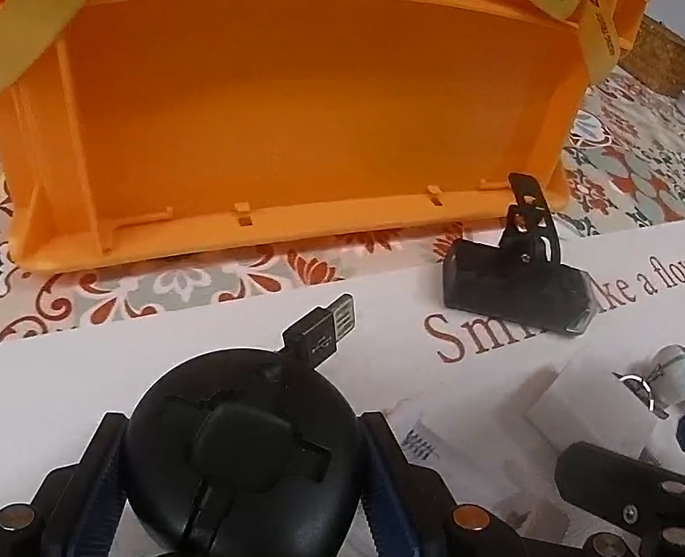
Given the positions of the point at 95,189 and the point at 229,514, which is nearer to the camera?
the point at 229,514

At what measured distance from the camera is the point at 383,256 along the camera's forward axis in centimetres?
22.9

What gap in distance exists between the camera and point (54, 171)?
0.503 ft

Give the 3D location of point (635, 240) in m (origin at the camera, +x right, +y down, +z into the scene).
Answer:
(0.202, -0.027, 0.293)

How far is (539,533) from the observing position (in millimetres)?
136

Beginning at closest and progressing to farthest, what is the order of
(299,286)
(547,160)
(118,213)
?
1. (118,213)
2. (299,286)
3. (547,160)

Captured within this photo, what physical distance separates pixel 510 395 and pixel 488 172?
11.6 centimetres

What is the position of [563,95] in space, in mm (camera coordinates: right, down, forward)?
(113, -89, 215)

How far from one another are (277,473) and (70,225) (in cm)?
13.9

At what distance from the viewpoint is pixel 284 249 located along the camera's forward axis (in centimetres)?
22.0

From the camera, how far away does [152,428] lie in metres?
0.096

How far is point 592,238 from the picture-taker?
0.279m

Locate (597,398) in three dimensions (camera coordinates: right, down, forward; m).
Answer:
(0.099, 0.043, 0.166)

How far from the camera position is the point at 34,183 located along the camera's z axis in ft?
0.538

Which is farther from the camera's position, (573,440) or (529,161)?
(529,161)

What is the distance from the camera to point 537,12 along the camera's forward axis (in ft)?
0.550

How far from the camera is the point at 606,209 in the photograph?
309mm

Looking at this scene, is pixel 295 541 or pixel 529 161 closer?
pixel 295 541

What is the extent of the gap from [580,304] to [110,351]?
19.6 centimetres

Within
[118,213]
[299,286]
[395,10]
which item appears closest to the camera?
[395,10]

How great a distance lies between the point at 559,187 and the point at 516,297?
10.4cm

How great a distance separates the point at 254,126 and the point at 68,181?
0.073 metres
